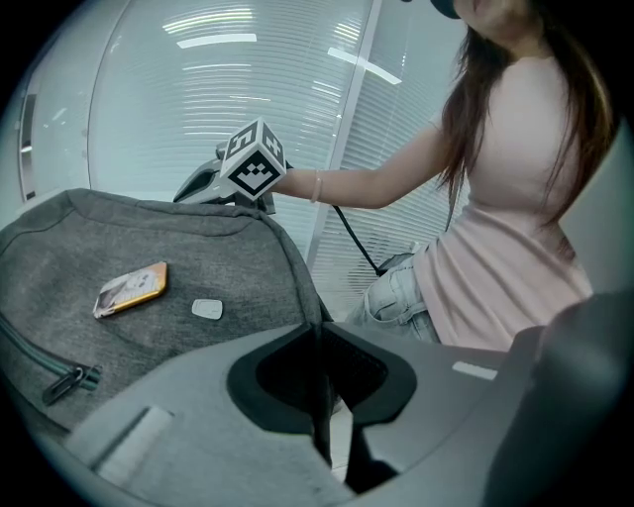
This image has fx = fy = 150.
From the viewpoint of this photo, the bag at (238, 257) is 13.9 cm away.
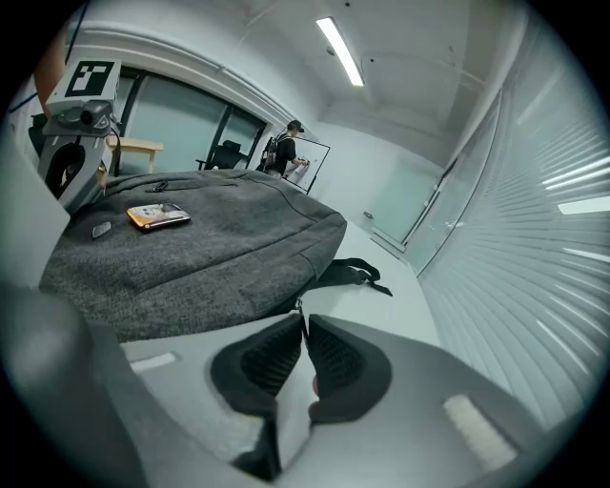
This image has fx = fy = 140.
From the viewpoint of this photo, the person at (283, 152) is 222.0 cm away.
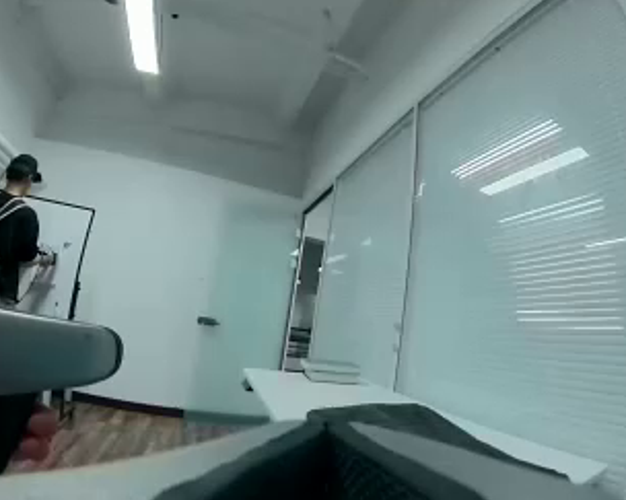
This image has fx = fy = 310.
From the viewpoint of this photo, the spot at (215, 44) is 262.8 cm away.
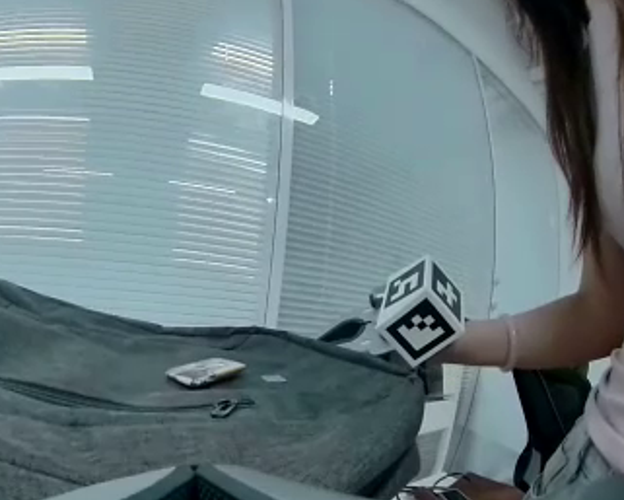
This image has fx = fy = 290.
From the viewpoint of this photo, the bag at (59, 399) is 9.6 cm away.
